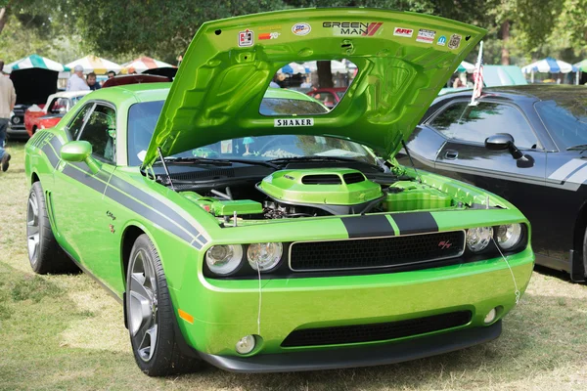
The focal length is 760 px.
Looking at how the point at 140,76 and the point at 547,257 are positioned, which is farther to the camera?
the point at 140,76

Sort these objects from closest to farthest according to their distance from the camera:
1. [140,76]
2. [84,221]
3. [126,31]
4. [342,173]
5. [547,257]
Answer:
[342,173], [84,221], [547,257], [140,76], [126,31]

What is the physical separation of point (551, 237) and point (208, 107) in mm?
3010

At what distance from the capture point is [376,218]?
11.9 feet

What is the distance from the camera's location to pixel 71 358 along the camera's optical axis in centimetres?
423

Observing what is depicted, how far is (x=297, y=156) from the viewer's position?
190 inches

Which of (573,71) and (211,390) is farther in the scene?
(573,71)

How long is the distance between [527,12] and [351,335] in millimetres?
20022

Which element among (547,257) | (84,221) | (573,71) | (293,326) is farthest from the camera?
(573,71)

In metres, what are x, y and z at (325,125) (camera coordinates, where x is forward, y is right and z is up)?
(4.79, 0.20, 0.44)

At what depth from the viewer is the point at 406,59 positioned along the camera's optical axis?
4371mm

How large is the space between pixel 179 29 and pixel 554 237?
14.7m

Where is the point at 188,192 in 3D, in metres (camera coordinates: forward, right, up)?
(4.11, -0.57, 0.02)

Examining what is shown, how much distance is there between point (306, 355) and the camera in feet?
11.5

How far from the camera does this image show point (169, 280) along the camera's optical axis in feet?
11.8

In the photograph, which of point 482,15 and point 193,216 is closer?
point 193,216

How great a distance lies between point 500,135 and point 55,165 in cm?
346

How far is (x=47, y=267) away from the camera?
596 centimetres

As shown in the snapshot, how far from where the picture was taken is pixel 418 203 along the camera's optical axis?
169 inches

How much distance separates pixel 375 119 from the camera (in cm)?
486

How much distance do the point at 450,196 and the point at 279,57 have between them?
1256mm

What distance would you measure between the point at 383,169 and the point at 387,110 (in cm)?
41

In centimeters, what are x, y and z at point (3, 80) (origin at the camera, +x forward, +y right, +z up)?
(1302, -499, 198)
